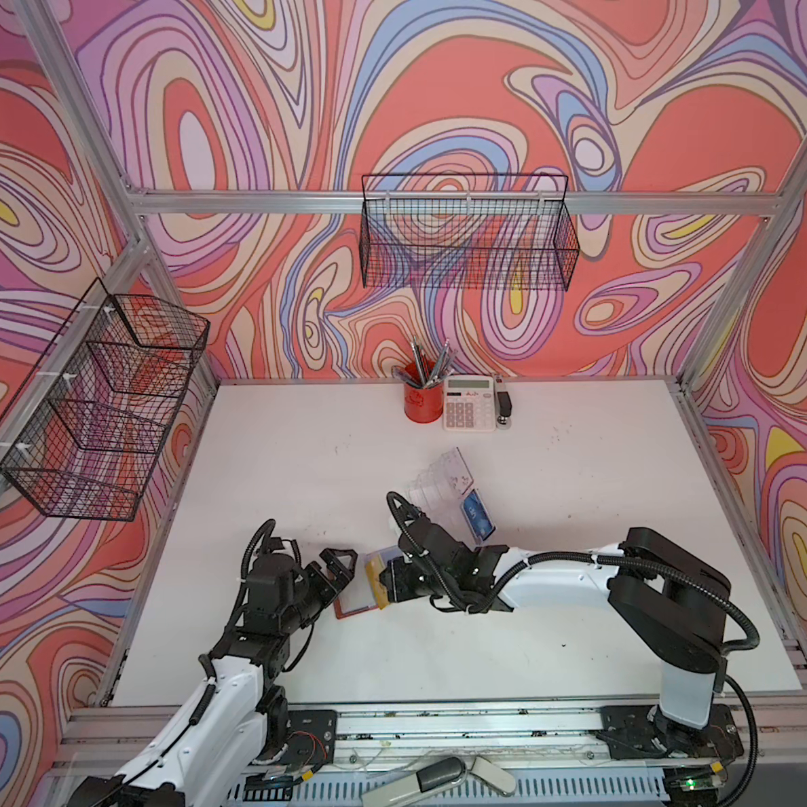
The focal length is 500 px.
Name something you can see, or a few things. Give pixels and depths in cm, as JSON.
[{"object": "black stapler", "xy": [505, 405], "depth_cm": 113.1}, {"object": "red pen cup", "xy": [423, 387], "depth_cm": 107.7}, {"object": "grey handheld device", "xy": [448, 768], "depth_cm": 67.2}, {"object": "white pink calculator", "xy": [469, 402], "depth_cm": 117.6}, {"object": "white VIP card", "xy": [453, 459], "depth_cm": 96.8}]
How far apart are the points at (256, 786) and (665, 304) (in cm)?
119.5
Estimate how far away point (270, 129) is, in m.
0.858
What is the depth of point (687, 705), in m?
0.606
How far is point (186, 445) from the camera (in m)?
1.163
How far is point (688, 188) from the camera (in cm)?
93.9
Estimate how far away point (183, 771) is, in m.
0.448
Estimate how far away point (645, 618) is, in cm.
47.3
